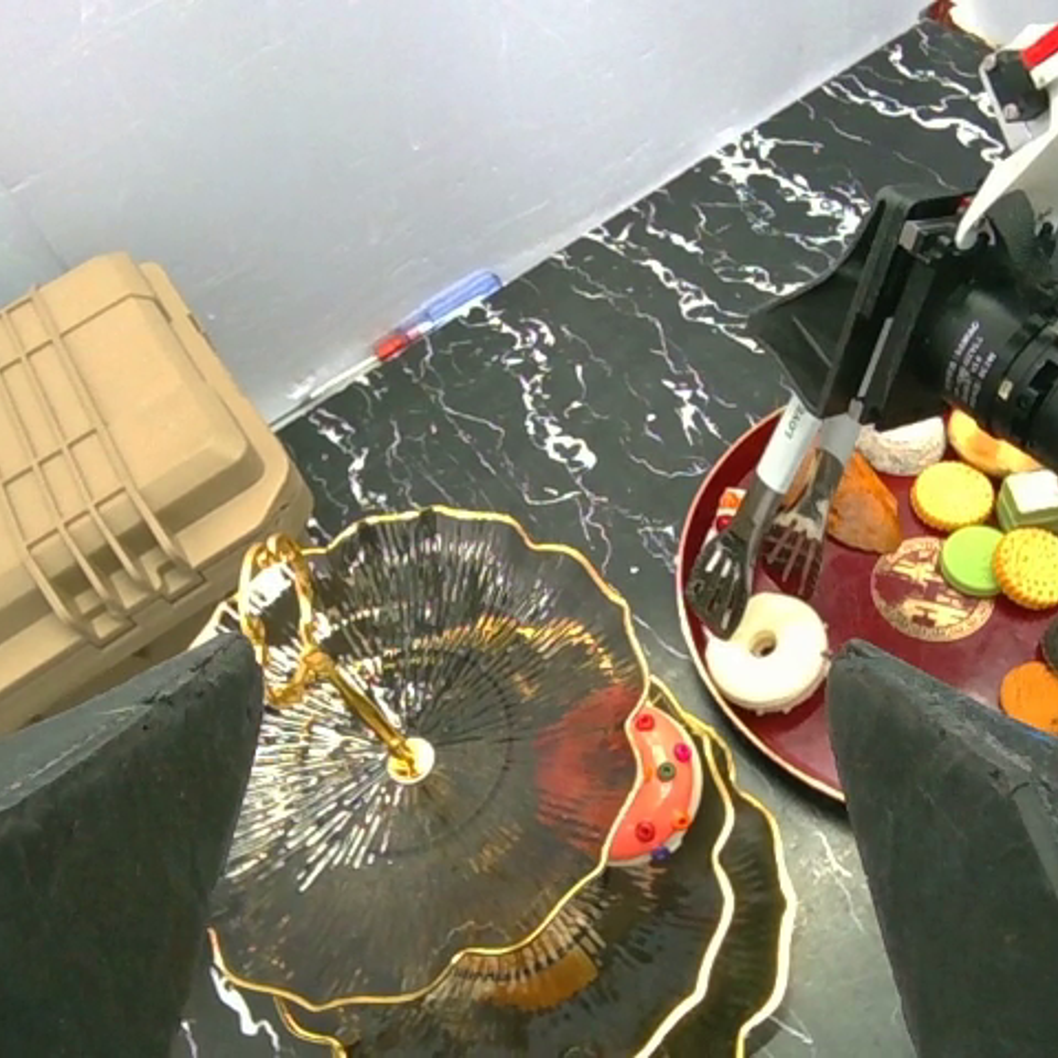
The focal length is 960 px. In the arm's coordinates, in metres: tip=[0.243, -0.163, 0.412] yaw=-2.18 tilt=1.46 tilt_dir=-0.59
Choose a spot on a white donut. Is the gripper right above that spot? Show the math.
White donut: pixel (770, 662)
Where the gripper would land: (664, 950)
Error right in the image ≈ 0.062 m
Error up in the image ≈ 0.169 m
Image right, in the arm's axes = (cos(yaw), sin(yaw)) = (cos(-2.18), sin(-2.18)) = (-0.572, -0.820)
Image up, in the arm's axes = (-sin(yaw), cos(yaw)) = (0.820, -0.572)
Move = error right · image right + error up · image up = 0.062 · (-0.572, -0.820) + 0.169 · (0.820, -0.572) = (0.103, -0.148) m
Target = tip + move = (0.243, -0.163) + (0.103, -0.148) = (0.346, -0.311) m
Length of the move = √(0.103² + (-0.148)²) = 0.180 m
Lined up (within 0.02 m)? 0.180 ≥ 0.02, so no
